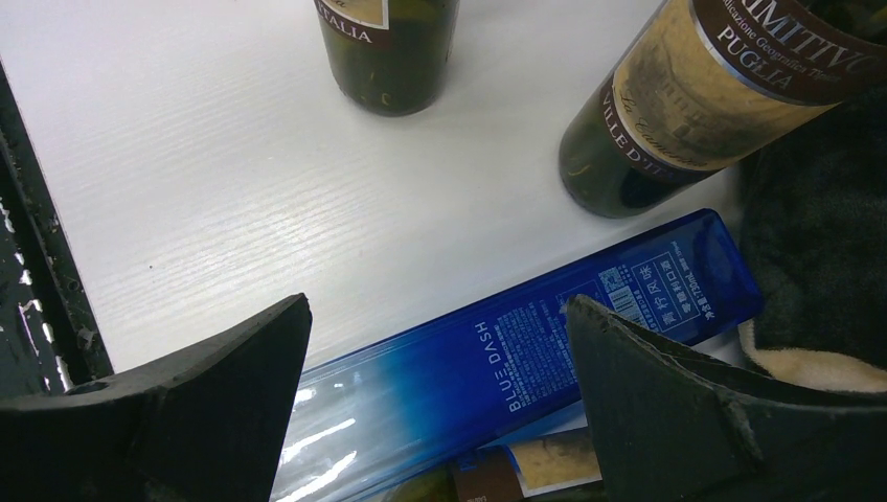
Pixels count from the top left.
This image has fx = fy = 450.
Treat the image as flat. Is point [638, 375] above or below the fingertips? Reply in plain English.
In the image, point [638, 375] is below the fingertips.

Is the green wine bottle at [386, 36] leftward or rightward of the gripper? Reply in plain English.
left

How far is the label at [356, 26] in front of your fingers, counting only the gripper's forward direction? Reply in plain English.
It's 13.1 cm.

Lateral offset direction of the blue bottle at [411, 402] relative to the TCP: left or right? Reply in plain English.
That's left.

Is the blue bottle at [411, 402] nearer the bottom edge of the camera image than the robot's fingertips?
Yes.

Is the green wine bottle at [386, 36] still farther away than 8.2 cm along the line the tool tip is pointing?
yes

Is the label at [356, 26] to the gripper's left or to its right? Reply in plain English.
Hmm, left.

